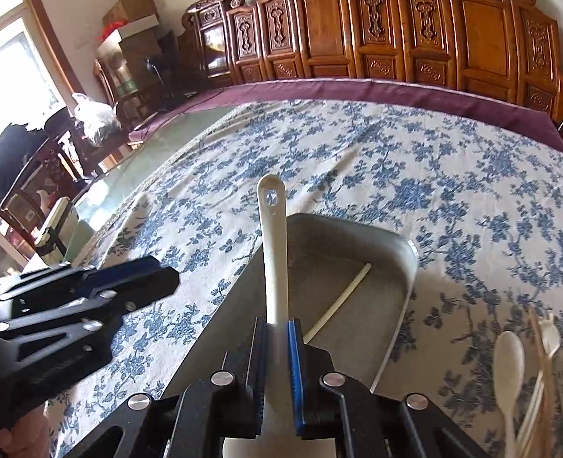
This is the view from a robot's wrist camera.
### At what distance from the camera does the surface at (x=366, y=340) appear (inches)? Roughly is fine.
Around 8 inches

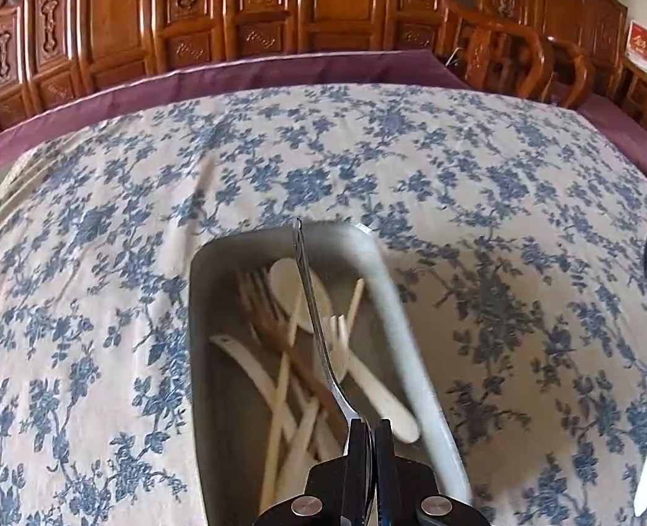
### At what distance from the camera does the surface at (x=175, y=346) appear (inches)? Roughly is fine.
Around 10 inches

